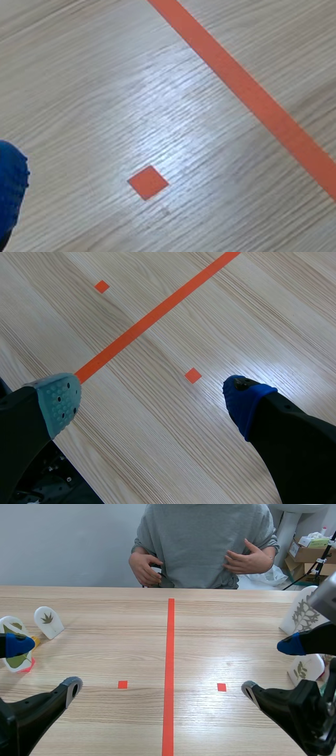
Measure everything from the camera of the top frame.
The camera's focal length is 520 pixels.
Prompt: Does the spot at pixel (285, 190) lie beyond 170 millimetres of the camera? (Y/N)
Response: Y

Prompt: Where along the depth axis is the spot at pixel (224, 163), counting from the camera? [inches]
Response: roughly 13.8 inches

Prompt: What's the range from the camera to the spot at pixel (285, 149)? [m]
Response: roughly 0.355 metres

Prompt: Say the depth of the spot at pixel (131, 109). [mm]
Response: roughly 377 millimetres

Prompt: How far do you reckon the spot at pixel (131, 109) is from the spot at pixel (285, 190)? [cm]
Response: roughly 12.4 centimetres

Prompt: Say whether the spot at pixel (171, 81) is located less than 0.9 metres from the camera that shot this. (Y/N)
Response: Y

